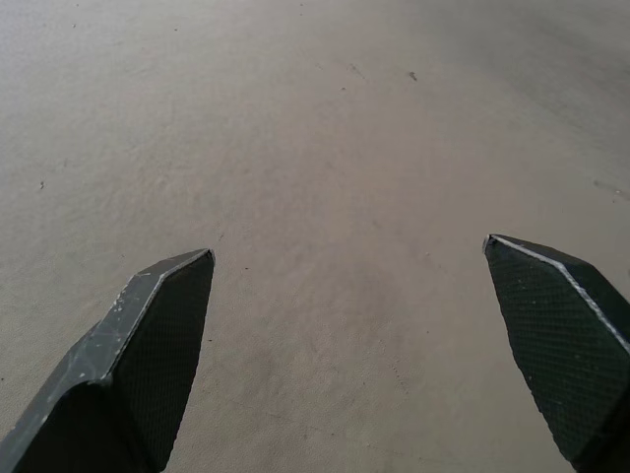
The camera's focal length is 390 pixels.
[INFO] nearer of the point at <507, 277> and the point at <189, 153>: point at <507, 277>
[INFO] the point at <188, 267> distance to camera (inches): 3.2
[INFO] the point at <145, 304> to the point at <179, 155> dist (inches): 4.6
[INFO] distance from camera to the point at <230, 107> (inches): 7.5
[INFO] distance camera to the point at <145, 304> (inches): 2.6
[INFO] the point at <262, 153> camera range (inches): 7.1
